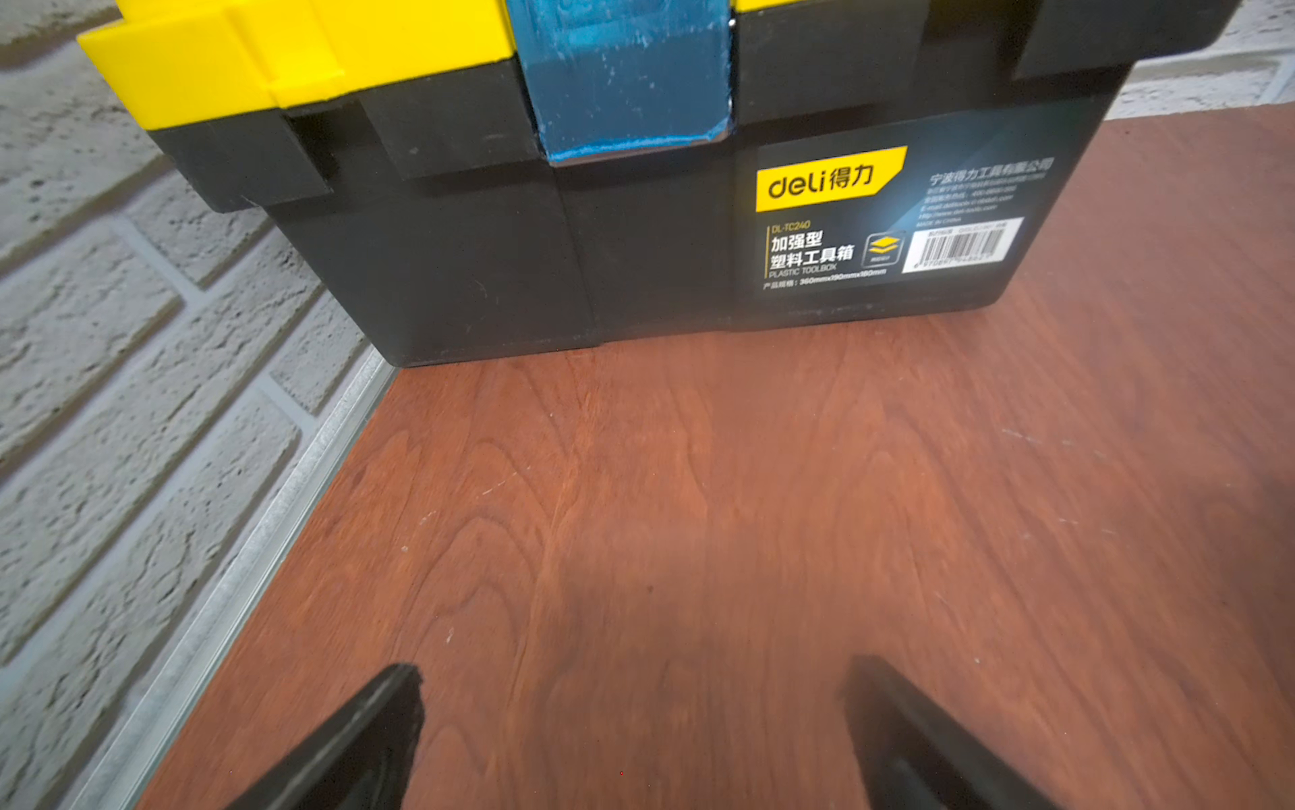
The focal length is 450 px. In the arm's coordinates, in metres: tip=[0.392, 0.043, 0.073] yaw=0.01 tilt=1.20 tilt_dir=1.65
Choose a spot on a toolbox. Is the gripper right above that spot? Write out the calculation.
Toolbox: at (587, 173)
Where the gripper would land: (672, 731)
Offset right in the image ≈ -0.014 m
Offset up in the image ≈ 0.153 m
Image right, in the arm's axes = (cos(yaw), sin(yaw)) = (cos(0.01), sin(0.01)) = (1.000, 0.010)
Image up, in the arm's axes = (-sin(yaw), cos(yaw)) = (-0.010, 1.000)
Move = offset right × image right + offset up × image up = -0.014 × (1.000, 0.010) + 0.153 × (-0.010, 1.000) = (-0.016, 0.153) m
New position = tip + move = (0.392, 0.043) + (-0.016, 0.153) = (0.376, 0.196) m
Length of the move = √((-0.016)² + 0.153²) = 0.154 m
Lined up (within 0.02 m)? 0.154 ≥ 0.02, so no
